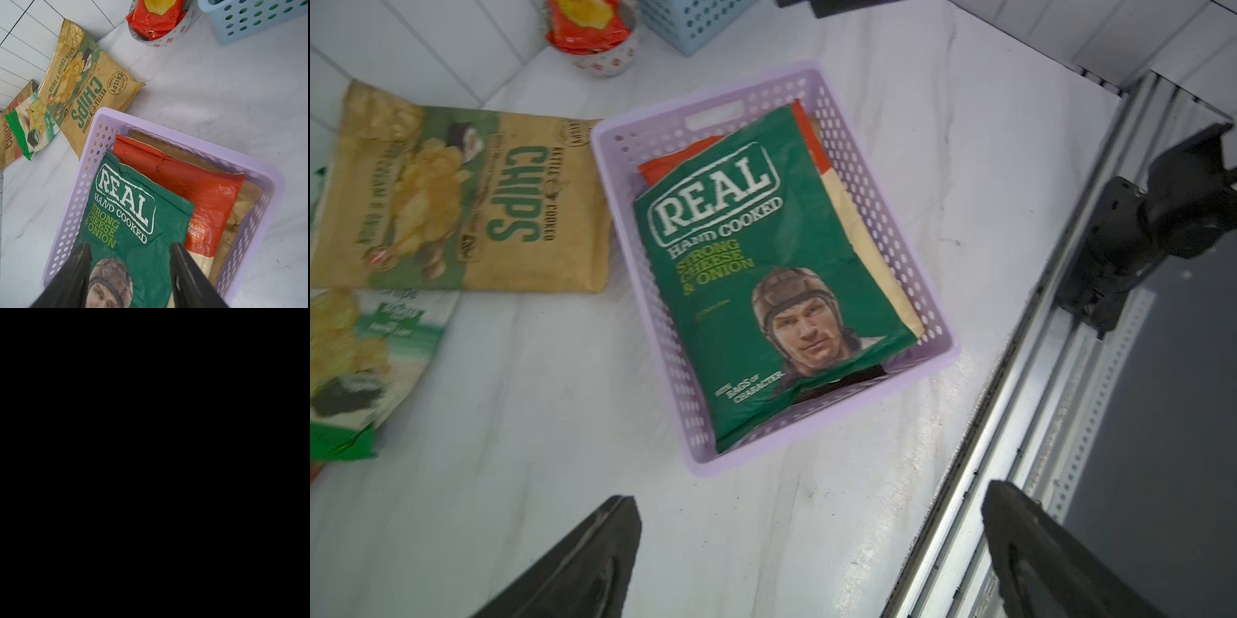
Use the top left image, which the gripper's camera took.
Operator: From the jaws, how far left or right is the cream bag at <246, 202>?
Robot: right: 13.4 cm
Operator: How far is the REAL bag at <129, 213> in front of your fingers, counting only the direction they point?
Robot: 11.7 cm
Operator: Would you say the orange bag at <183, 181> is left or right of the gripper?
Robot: right
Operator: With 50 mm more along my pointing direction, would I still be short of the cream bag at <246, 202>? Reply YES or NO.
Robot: YES
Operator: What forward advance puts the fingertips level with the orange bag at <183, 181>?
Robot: 11.6 cm
